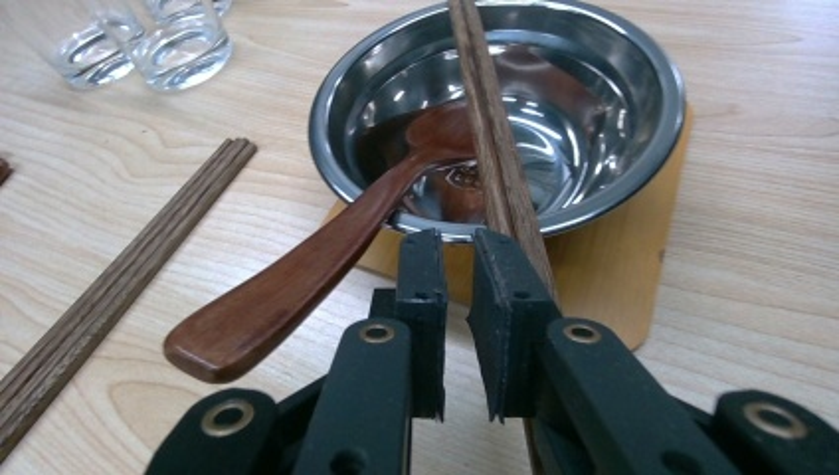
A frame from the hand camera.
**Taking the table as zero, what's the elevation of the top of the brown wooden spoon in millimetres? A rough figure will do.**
It reaches 91 millimeters.

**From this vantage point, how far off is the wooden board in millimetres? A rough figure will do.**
Somewhere near 164 millimeters.

